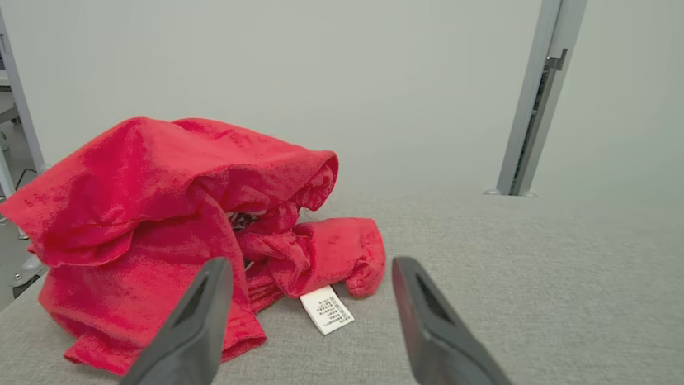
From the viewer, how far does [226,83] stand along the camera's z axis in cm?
79.2

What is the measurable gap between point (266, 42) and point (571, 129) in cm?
58.7

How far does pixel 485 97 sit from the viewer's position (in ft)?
2.557

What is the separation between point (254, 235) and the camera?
0.860 feet

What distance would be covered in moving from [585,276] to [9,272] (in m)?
1.235

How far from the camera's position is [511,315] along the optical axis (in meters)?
0.273

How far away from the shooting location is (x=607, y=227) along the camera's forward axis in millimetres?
409

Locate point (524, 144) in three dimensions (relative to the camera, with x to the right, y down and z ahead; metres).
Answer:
(0.357, -0.092, 0.825)

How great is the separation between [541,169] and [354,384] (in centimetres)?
74.1

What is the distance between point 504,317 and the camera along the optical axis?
271mm

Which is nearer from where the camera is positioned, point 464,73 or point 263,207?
point 263,207

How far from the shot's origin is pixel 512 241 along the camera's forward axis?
0.369 meters

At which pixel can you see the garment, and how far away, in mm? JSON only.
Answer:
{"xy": [163, 214], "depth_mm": 224}

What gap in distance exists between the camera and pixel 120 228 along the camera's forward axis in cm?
23.1

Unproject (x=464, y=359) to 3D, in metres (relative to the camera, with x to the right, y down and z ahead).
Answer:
(0.022, 0.030, 0.072)

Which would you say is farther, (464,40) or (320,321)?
(464,40)

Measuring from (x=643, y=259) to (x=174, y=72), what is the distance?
0.781 metres

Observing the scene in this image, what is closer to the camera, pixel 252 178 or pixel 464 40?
pixel 252 178
